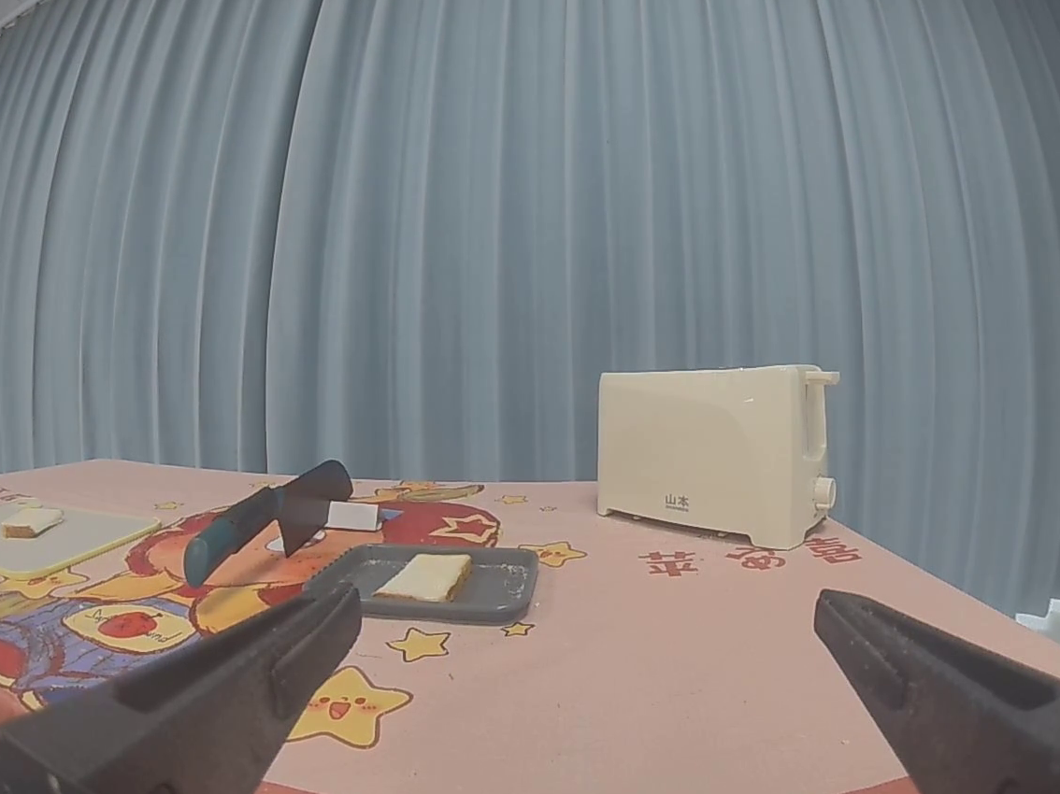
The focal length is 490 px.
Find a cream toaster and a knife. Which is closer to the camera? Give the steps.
Cream toaster: at (712, 452), depth ~ 43.4 cm
Knife: at (257, 523), depth ~ 31.2 cm
Compare the depths: 31.2 < 43.4
Closer to the camera: knife
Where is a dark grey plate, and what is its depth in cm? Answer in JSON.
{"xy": [500, 590], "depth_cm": 32.4}
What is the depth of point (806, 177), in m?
1.249
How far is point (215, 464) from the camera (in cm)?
118.2
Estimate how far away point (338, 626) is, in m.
0.087
